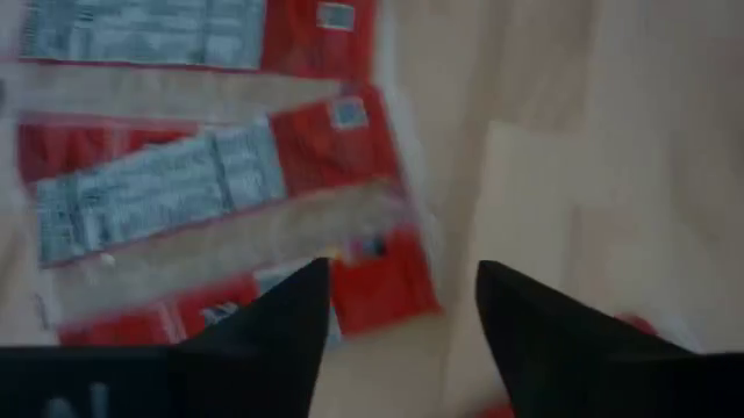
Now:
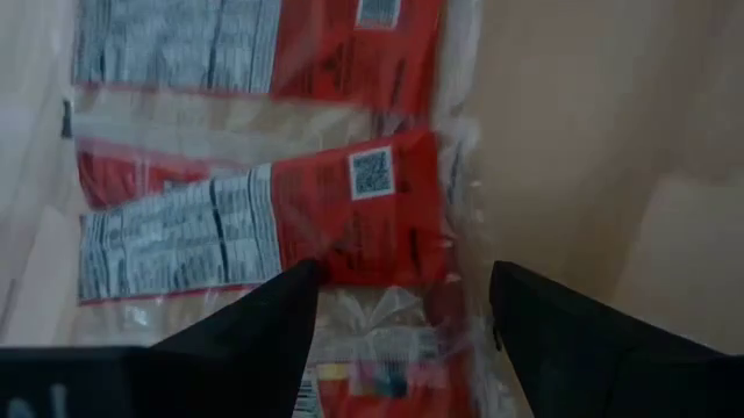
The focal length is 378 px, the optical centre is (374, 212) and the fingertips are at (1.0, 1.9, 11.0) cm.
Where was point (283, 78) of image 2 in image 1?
[269, 59]
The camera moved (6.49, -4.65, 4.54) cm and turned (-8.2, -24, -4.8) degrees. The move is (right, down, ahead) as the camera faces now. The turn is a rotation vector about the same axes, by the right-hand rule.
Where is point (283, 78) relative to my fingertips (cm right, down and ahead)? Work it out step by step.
Same point in image 1: (269, 59)
Lens distortion: small
Without the rotation = (269, 59) rotated by (8.2, 24, 4.8) degrees = (445, -7)
Shift in x = 445 - 283 = 162 px
Pixels from centre = 445 - 374 = 71 px
Depth = (focal length × move right - pixels from centre × move ahead) / shift = (378 × 6.49 - 71 × 4.54) / 162 = (2453.22 - 322.34) / 162 = 2130.88 / 162 = 13.2 cm
Right of the camera = (x - centre x) × depth / focal length = (283 - 374) × 13.2 / 378 = -3.2 cm
Down from the camera = (y - centre y) × depth / focal length = (78 - 212) × 13.2 / 378 = -4.7 cm
From the fingertips = (right, down, depth) - fingertips = (-3.2, -4.7, 13.2) - (1.0, 1.9, 11.0) = (-4.2, -6.6, 2.2) cm
Between the fingers? no
